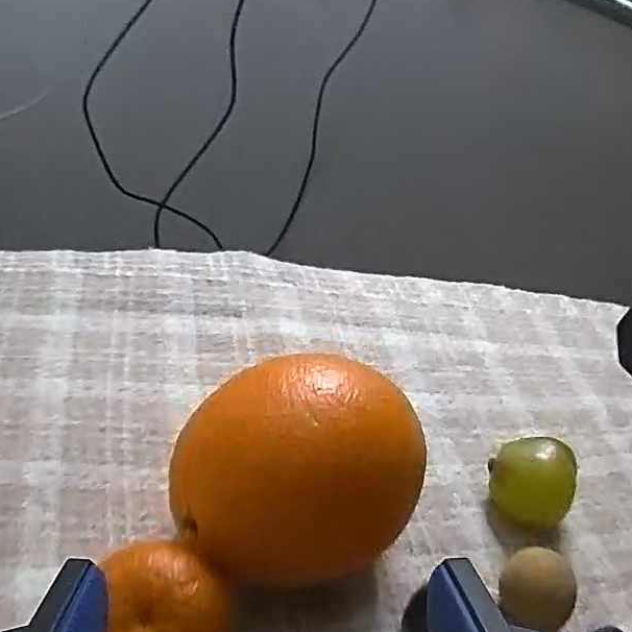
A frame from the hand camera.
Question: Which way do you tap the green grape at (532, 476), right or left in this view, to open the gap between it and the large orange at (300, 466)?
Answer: Right.

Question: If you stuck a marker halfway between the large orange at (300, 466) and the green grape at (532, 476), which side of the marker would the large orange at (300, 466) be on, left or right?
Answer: Left.

